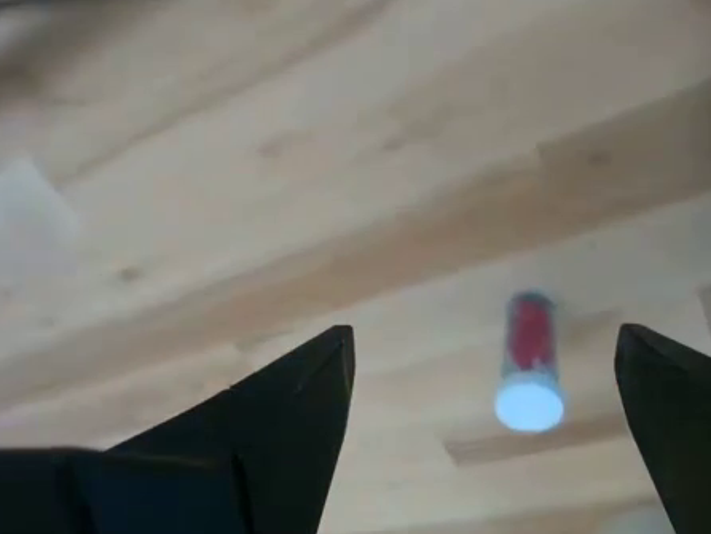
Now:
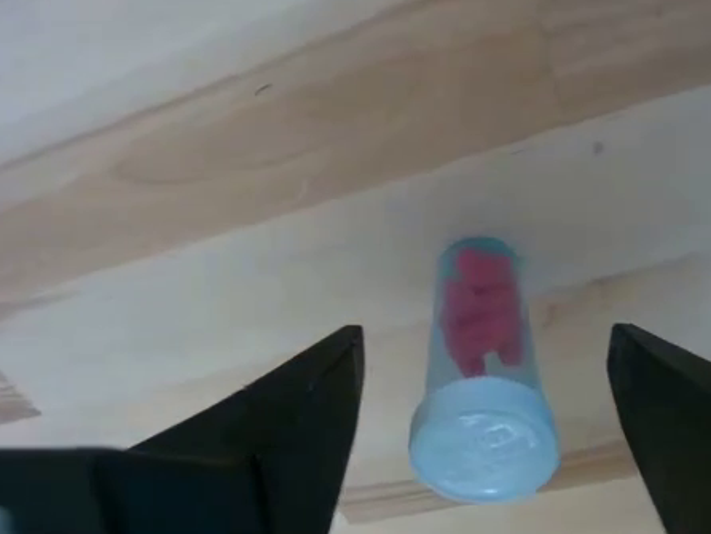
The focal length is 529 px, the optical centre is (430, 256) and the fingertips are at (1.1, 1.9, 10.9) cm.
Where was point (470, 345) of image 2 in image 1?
[524, 353]
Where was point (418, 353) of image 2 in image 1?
[498, 359]
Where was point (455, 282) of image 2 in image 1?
[516, 322]
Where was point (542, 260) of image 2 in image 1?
[569, 302]
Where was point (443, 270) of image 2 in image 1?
[509, 310]
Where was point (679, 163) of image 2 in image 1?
[641, 250]
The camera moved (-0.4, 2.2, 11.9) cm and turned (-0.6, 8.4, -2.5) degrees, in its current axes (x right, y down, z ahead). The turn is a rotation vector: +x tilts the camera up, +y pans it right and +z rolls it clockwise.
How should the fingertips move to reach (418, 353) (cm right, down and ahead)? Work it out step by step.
In image 1: (498, 359)
Lens distortion: small
Corrected for the turn = (498, 359) rotated by (0.6, -8.4, 2.5) degrees = (416, 354)
Parallax in x = 416 - 418 = -2 px, too small to triangulate
Estimated depth ≈ 17.3 cm
Right of the camera = (x - centre x) · depth / focal length = (418 - 430) · 17.3 / 529 = -0.4 cm
Down from the camera = (y - centre y) · depth / focal length = (353 - 256) · 17.3 / 529 = 3.2 cm
From the fingertips = (right, down, depth) - fingertips = (-0.4, 3.2, 17.3) - (1.1, 1.9, 10.9) = (-1.5, 1.3, 6.4) cm
If I closed now, would that point be between the fingertips? no
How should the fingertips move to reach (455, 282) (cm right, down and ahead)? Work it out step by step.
In image 1: (516, 322)
Lens distortion: small
Corrected for the turn = (516, 322) rotated by (0.6, -8.4, 2.5) degrees = (435, 318)
Parallax in y = 318 - 282 = 36 px
Pixels from centre = 318 - 256 = 62 px
Depth = (focal length · move down - pixels from centre · move ahead) / parallax = (529 · 2.2 - 62 · 11.9) / 36 = (1163.8 - 737.8) / 36 = 426 / 36 = 11.8 cm
Right of the camera = (x - centre x) · depth / focal length = (455 - 430) · 11.8 / 529 = 0.6 cm
Down from the camera = (y - centre y) · depth / focal length = (282 - 256) · 11.8 / 529 = 0.6 cm
From the fingertips = (right, down, depth) - fingertips = (0.6, 0.6, 11.8) - (1.1, 1.9, 10.9) = (-0.5, -1.3, 0.9) cm
If I closed now, would that point be between the fingertips? maybe
